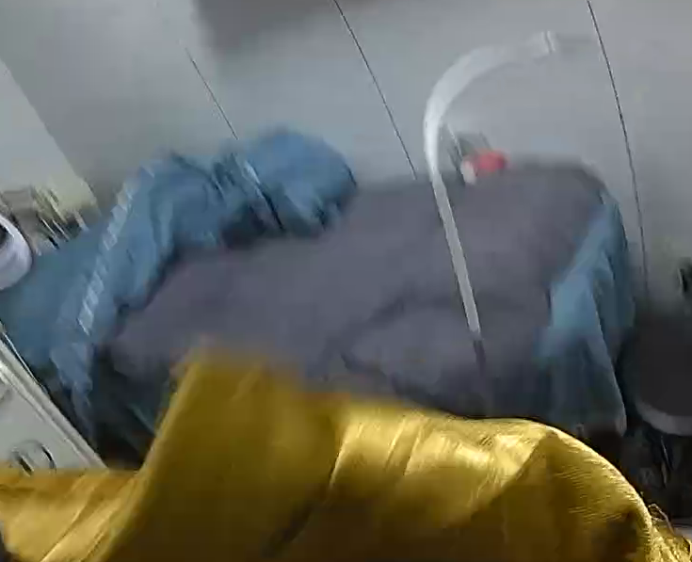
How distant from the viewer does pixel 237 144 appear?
1.828 metres

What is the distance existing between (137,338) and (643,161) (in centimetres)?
129.8

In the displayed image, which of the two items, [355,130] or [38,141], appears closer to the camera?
[355,130]

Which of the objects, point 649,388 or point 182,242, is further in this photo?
point 182,242

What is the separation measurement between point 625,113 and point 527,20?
0.917 ft

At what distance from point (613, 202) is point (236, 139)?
119.6cm

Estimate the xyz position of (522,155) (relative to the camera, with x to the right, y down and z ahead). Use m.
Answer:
(0.434, -0.304, 1.339)

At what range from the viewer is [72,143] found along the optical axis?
2336 mm

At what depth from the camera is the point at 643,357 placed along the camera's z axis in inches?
41.25

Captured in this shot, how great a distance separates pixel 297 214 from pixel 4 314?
1.078 m

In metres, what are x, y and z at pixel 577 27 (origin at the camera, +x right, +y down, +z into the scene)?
(0.509, -0.528, 1.066)

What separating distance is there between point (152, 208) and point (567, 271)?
1.253m

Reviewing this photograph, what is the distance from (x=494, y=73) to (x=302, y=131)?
0.625 meters

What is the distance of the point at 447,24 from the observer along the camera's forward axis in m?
1.224

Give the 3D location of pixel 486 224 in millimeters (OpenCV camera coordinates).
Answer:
(252, -103, 1012)

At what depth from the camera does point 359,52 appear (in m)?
1.393

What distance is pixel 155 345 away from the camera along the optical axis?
1.328 metres

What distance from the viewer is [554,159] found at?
1.296 meters

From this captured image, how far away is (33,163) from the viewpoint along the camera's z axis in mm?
2343

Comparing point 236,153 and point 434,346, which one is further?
point 236,153

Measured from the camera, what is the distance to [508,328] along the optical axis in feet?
2.701

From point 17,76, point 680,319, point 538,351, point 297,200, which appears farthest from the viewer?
point 17,76

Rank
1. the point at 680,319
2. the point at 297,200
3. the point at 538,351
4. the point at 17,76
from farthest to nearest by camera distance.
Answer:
the point at 17,76, the point at 297,200, the point at 680,319, the point at 538,351
